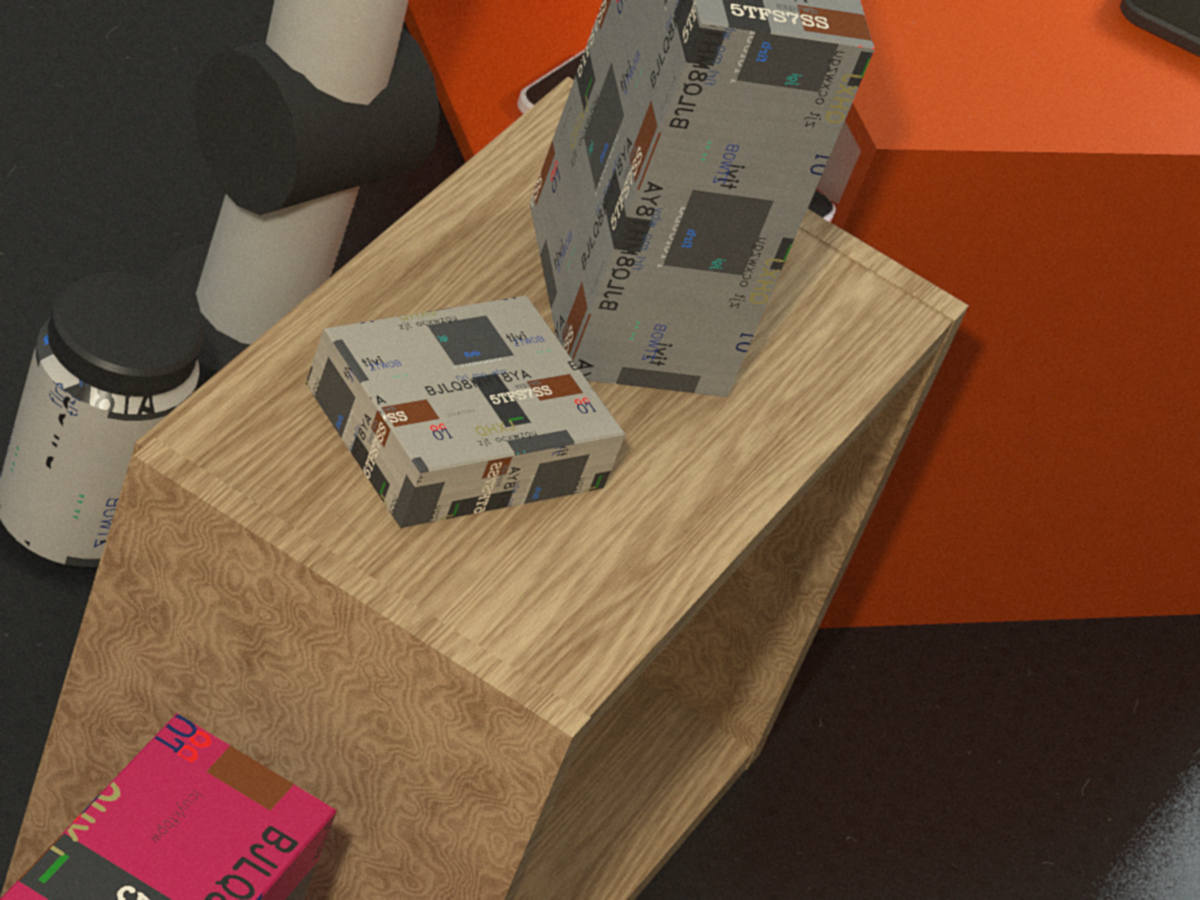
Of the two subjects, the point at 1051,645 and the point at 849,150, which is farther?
the point at 849,150

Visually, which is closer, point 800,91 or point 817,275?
point 800,91

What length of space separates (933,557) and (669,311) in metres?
0.367

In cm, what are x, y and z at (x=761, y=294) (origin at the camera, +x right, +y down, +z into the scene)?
(5.6, -5.4, 143.1)

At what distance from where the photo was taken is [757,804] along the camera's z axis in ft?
5.534

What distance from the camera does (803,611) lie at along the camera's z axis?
5.386ft

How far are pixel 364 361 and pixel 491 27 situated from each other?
0.652 meters

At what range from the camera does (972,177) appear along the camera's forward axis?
159.9cm

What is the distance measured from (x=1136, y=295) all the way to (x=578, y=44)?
43.0 centimetres

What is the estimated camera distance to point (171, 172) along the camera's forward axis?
1.872m

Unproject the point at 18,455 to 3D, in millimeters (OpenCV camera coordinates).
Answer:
(-233, 2, 1647)

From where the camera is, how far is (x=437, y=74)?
1.970m

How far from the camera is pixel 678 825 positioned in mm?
1648

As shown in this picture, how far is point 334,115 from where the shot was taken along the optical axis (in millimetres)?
1662

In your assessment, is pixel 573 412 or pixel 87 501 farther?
pixel 87 501

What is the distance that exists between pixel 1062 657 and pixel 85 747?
532mm

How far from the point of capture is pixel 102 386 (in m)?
1.603
